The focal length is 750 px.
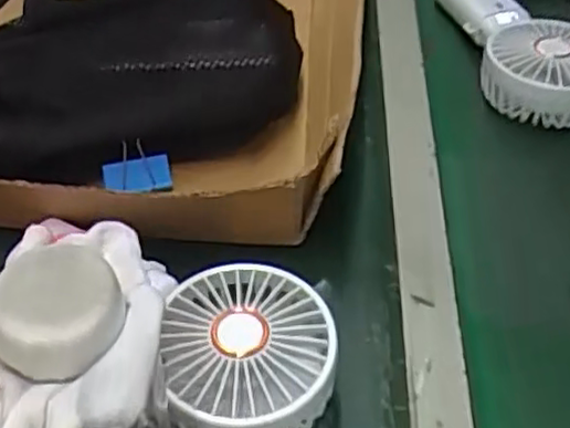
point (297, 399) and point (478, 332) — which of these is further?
point (478, 332)

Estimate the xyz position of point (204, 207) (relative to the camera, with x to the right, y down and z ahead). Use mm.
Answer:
(-44, -4, 402)

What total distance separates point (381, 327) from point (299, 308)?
0.207 ft

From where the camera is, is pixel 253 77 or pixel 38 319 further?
pixel 253 77

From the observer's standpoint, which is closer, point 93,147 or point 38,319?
point 38,319

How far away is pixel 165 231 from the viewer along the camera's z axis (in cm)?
42.4

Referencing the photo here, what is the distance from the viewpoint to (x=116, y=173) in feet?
1.493

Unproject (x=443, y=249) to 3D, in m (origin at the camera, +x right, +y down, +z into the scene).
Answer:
(0.093, 0.020, 0.457)

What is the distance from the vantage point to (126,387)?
0.773 feet

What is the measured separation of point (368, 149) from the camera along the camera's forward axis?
1.660 ft

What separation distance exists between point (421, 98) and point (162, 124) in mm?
205

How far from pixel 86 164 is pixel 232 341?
0.155 meters

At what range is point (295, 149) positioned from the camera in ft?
1.635

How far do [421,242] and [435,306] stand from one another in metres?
0.041

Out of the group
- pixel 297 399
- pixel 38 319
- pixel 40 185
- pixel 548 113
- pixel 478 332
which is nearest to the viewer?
pixel 38 319

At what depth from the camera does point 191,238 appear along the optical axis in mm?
432

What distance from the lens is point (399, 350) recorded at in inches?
15.89

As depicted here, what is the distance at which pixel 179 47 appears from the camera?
1.527 ft

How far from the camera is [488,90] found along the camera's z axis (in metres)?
0.551

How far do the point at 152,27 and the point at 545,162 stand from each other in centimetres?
28.3

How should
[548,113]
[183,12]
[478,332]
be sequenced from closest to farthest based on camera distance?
[478,332] < [183,12] < [548,113]

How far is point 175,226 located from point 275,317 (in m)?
0.089

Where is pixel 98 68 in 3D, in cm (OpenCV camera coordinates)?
(-11.6, -9.1, 45.3)
